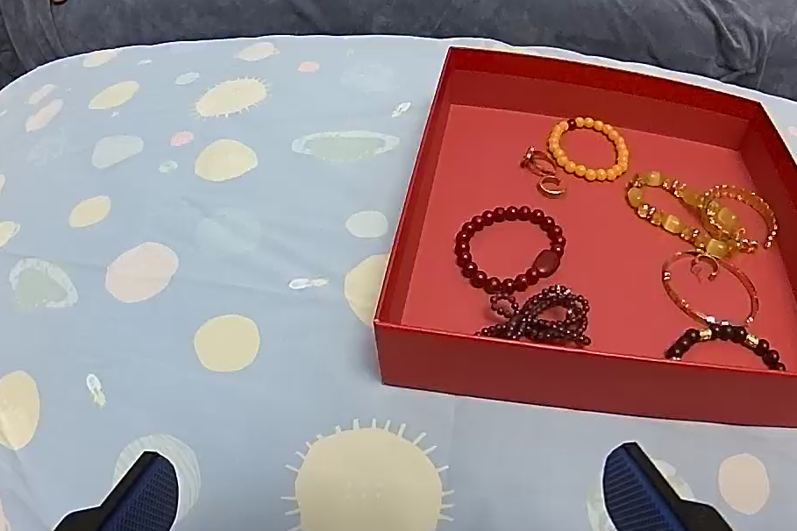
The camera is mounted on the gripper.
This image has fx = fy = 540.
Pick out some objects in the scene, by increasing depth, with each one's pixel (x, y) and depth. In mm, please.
1. black bead bracelet: [736, 333], 243 mm
2. dark red bead bracelet: [547, 261], 280 mm
3. yellow crystal bracelet: [719, 248], 280 mm

